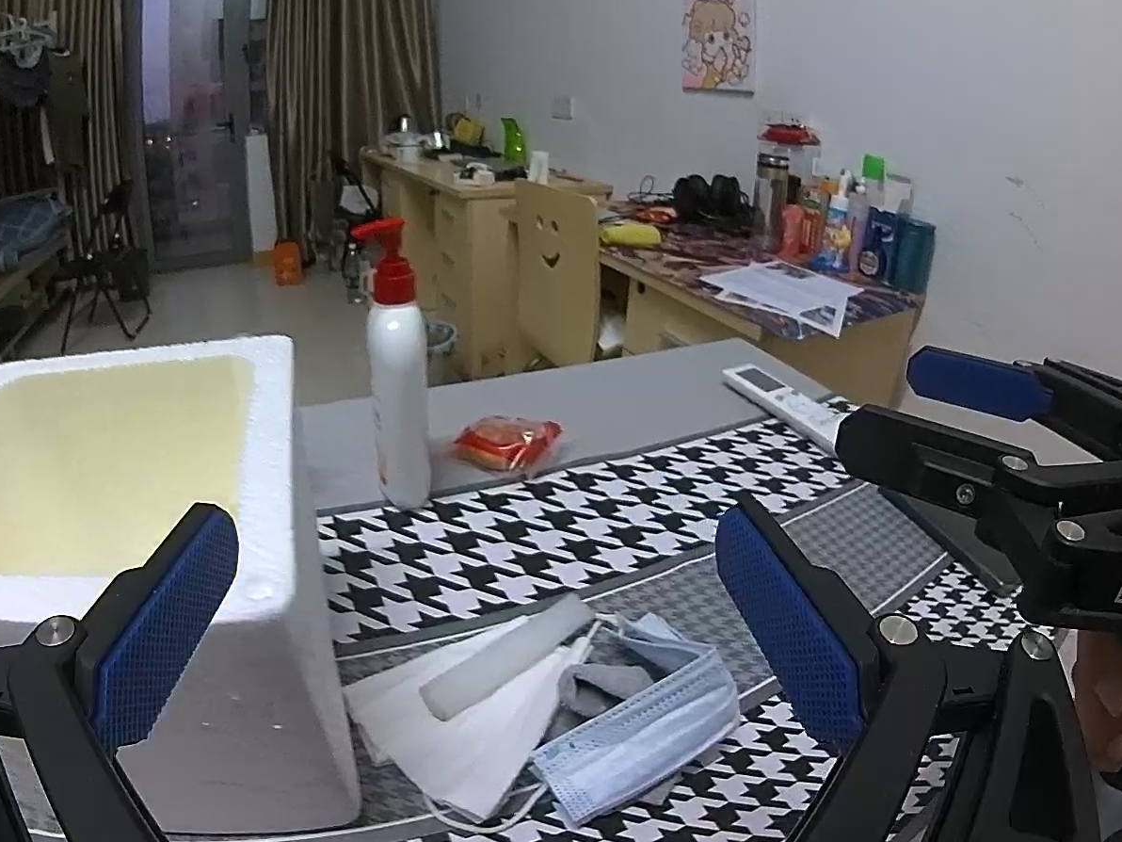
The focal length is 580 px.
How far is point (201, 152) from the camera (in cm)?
339.9
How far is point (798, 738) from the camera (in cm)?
21.3
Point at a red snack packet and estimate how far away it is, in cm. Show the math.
Pixel: (505, 443)
Opposite edges: (453, 440), (552, 449)
Size in pixels = sqrt((552 - 453)^2 + (449 - 440)^2) = 99 px
Physical size: about 7.9 cm
Depth = focal length * physical size / size in pixels = 580 * 7.9 / 99 = 46.3 cm
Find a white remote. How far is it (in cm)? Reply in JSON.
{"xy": [776, 389], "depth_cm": 53.7}
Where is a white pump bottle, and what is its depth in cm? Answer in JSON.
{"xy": [396, 369], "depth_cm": 36.2}
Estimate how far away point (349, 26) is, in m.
3.29
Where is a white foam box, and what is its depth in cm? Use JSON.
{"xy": [114, 528], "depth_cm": 26.9}
